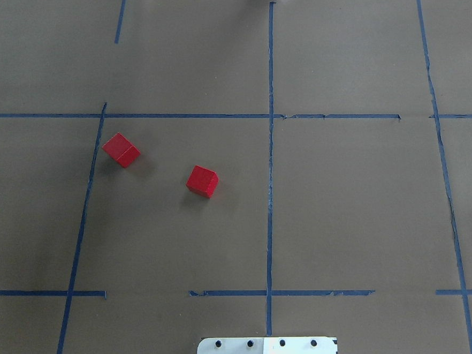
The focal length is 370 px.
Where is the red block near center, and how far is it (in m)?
(202, 181), 0.788 m
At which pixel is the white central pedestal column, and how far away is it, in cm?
(222, 345), 71.1 cm
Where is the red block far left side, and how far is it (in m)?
(125, 153), 0.807 m
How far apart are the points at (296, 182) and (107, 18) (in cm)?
66.9
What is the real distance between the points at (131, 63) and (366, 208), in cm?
67.5
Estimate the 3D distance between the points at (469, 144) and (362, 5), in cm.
46.7
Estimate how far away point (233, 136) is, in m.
0.884
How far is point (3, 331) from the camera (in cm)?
73.1
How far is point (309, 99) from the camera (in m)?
0.920
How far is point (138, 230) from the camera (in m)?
0.800
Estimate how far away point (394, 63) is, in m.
0.951
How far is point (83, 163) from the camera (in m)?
0.854
